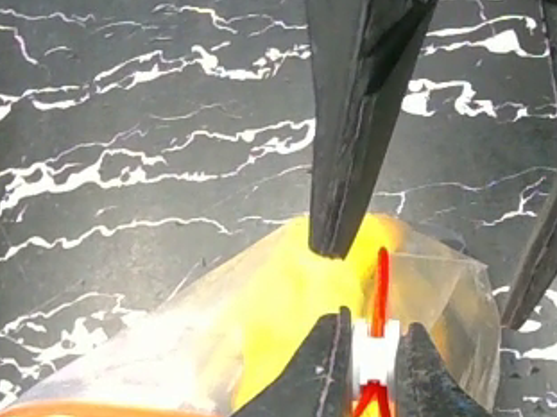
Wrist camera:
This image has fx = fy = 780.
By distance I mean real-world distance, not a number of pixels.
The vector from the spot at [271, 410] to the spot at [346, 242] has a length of 8.4 cm.
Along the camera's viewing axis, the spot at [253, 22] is 48.0 cm out.
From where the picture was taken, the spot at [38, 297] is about 45.6 cm away.
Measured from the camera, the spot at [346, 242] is 18.1 cm away.
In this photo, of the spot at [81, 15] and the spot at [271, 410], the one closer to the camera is the spot at [271, 410].
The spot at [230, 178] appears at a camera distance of 45.0 cm.
